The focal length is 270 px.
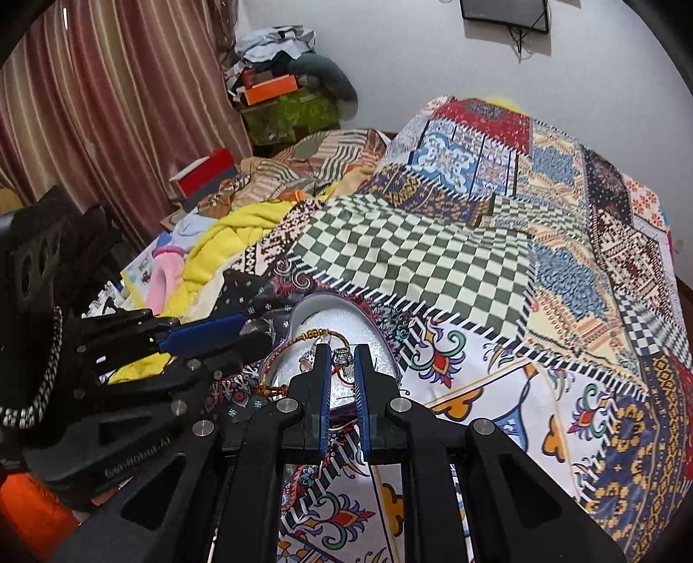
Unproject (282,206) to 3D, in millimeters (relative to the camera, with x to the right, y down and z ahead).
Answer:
(-116, -136, 468)

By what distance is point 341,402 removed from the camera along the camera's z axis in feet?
0.547

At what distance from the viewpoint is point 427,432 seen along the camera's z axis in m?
0.064

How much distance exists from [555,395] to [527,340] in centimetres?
5.2

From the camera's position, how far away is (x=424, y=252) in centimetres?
25.1

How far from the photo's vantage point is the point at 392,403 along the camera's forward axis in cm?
7.6

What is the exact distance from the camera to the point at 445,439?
64 mm

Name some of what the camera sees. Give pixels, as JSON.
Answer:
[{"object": "ring", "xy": [342, 357]}]

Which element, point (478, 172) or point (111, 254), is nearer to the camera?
point (478, 172)

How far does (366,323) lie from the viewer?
207 mm

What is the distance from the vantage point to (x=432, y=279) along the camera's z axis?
0.226 meters

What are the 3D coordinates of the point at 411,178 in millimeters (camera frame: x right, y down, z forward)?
(118, -185, 451)

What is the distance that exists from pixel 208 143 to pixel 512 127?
5.418ft

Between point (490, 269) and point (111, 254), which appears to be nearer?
point (490, 269)

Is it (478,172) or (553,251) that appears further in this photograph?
(478,172)

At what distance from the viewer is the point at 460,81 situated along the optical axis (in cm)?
97.4

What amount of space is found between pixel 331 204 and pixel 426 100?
1.303 metres

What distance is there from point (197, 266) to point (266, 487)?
459mm
